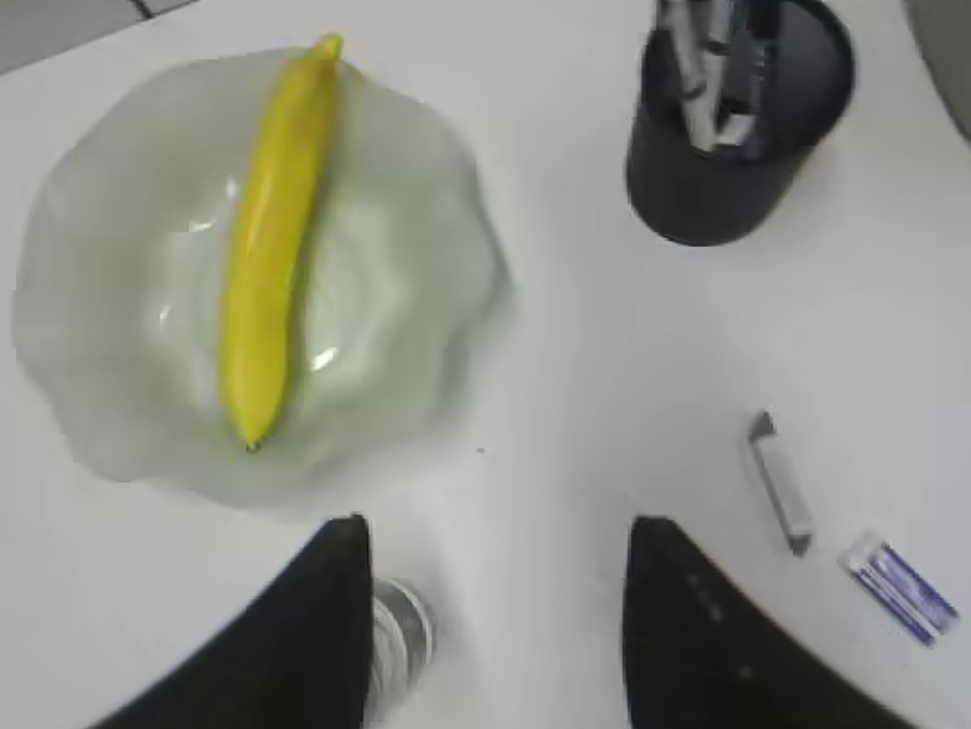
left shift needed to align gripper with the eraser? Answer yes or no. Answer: No
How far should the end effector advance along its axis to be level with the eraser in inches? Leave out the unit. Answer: 8.9
